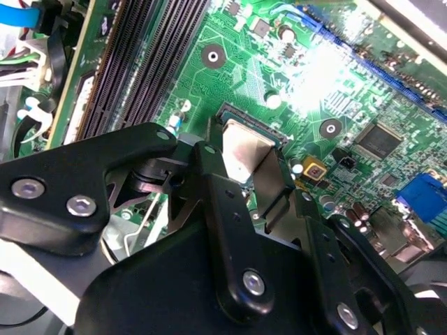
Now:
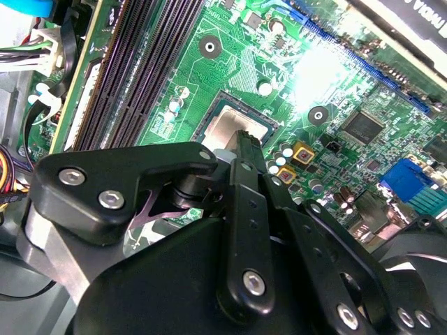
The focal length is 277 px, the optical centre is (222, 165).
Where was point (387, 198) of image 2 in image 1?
[403, 214]
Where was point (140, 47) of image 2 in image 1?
[137, 57]
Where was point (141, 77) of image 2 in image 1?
[138, 90]
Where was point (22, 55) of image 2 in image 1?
[6, 69]
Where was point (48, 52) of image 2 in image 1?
[35, 65]
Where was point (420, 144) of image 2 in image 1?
[441, 157]
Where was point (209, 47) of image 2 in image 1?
[213, 56]
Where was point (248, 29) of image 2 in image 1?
[255, 37]
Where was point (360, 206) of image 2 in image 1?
[374, 224]
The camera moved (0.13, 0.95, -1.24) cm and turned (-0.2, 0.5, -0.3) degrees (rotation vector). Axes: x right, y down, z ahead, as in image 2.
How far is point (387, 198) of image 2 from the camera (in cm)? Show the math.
Match in image 1: (403, 214)
Lens distortion: small
Without the rotation = (403, 214) rotated by (0.2, -0.5, 0.3) degrees = (399, 214)
Parallax in y = 214 - 198 = 16 px
Pixels from centre = 214 - 165 = 49 px
Depth = (focal length * move down - pixels from centre * move ahead) / parallax = (277 * 0.95 - 49 * (-1.24)) / 16 = (263.15 - (-60.76)) / 16 = 323.91 / 16 = 20.2 cm
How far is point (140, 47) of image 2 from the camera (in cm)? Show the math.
Match in image 1: (137, 57)
Lens distortion: small
Without the rotation = (137, 57) rotated by (0.2, -0.5, 0.3) degrees = (135, 55)
Parallax in y = 55 - 47 = 8 px, too small to triangulate
Estimated depth: about 14.6 cm
